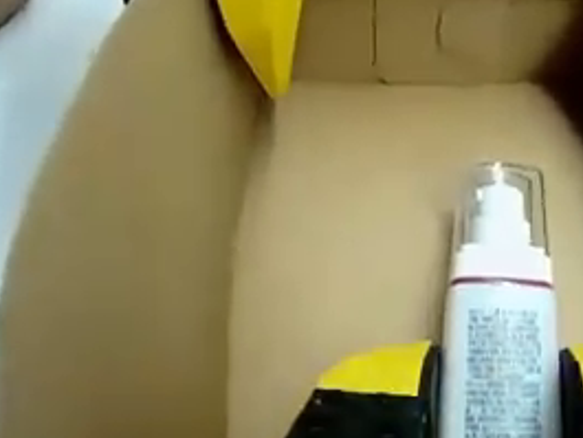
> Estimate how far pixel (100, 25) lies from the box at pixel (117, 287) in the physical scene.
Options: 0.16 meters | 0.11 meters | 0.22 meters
0.22 meters
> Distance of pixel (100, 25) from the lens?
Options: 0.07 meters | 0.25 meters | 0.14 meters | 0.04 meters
0.25 meters
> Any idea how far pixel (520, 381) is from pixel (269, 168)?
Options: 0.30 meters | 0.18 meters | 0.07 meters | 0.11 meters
0.11 meters
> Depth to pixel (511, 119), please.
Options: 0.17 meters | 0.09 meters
0.17 meters
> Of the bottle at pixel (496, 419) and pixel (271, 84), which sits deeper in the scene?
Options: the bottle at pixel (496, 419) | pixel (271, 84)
pixel (271, 84)
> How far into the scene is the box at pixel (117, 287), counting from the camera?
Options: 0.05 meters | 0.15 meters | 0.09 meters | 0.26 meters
0.09 meters
